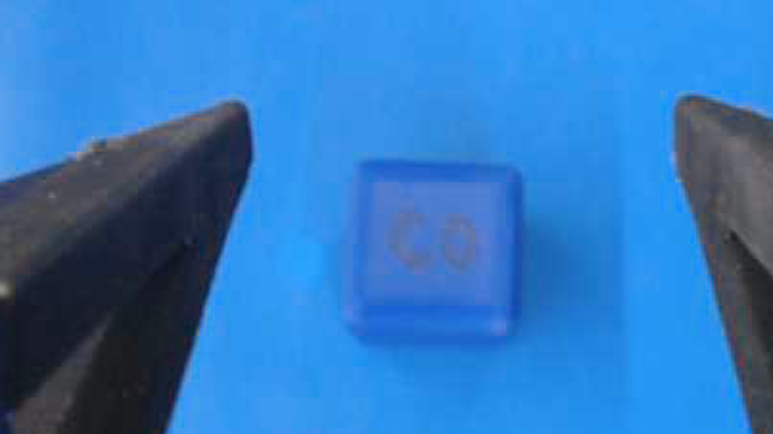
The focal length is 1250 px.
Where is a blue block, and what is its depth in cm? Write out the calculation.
Location: (434, 248)
Opposite edges: (431, 335), (437, 162)
Span in the image = sqrt((437 - 431)^2 + (335 - 162)^2) = 173 px
True span ≈ 3.9 cm
Depth = focal length * true span / span in the image = 1250 * 3.9 / 173 = 28.2 cm
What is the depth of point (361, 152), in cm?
33.2
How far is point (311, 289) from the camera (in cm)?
32.0
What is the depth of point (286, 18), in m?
0.342
